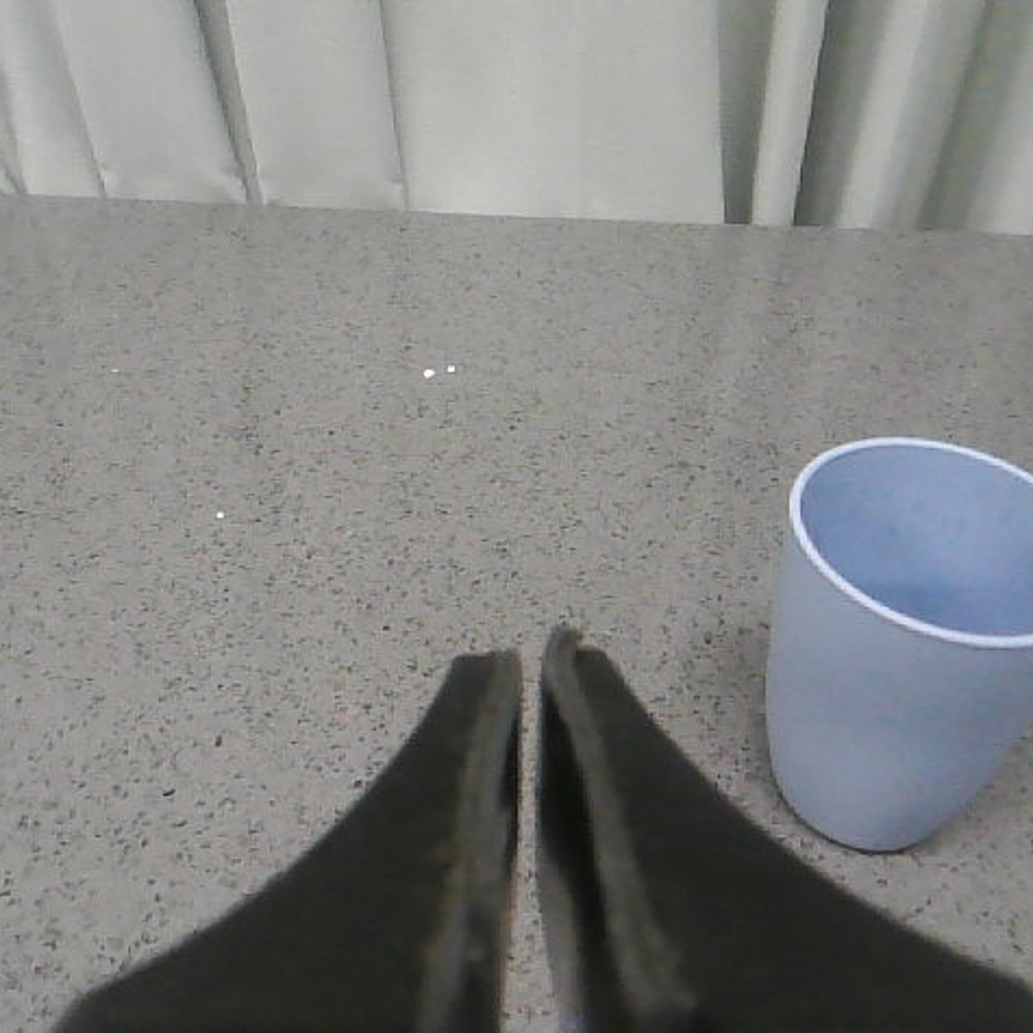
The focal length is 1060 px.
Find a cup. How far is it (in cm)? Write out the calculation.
Position in the image: (947, 586)
Opposite edges: (909, 844), (963, 448)
Apparent size = sqrt((963 - 909)**2 + (844 - 448)**2) = 400 px
Actual size ~ 11.5 cm
Depth = focal length * actual size / apparent size = 1060 * 11.5 / 400 = 30.5 cm
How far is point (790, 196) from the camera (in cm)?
66.0
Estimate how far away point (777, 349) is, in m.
0.543
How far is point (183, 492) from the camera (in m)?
0.439
